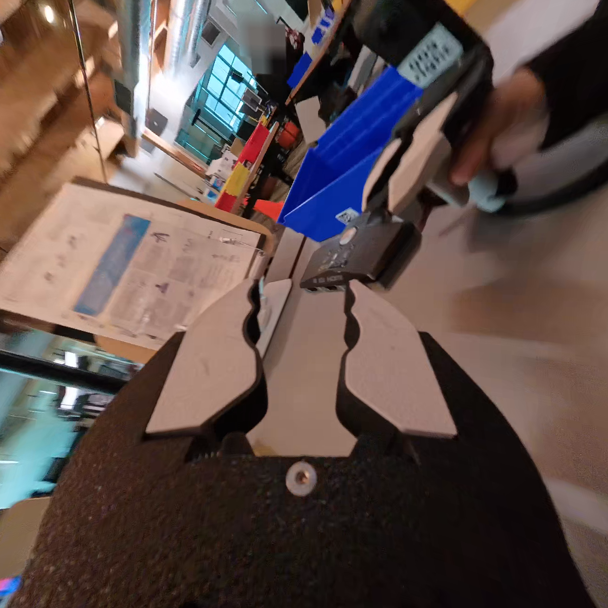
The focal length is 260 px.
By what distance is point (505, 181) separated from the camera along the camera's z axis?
0.229 meters

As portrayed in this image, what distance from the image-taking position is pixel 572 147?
9.04 inches

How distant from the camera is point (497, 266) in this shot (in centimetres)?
23.8

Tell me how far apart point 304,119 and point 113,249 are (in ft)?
11.238

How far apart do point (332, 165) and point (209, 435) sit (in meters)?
0.648

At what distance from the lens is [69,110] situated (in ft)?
14.286

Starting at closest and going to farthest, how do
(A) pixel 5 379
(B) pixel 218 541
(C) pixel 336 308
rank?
(B) pixel 218 541 → (C) pixel 336 308 → (A) pixel 5 379

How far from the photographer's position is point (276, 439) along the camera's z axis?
15.40 inches

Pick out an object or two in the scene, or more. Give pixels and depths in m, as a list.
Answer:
- switch [355, 253]: 0.160 m

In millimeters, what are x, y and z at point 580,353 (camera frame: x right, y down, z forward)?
(184, 33, 170)

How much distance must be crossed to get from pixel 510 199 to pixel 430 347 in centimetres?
26.6

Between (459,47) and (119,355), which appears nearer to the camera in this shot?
(459,47)

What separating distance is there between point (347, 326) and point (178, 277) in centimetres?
46.9

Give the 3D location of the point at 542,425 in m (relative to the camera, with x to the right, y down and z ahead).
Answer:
(0.159, 0.081, 0.169)

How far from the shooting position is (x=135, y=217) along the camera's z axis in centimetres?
51.8

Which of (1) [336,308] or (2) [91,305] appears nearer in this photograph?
(1) [336,308]

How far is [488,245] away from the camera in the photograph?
254 mm

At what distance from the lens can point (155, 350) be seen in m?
0.449
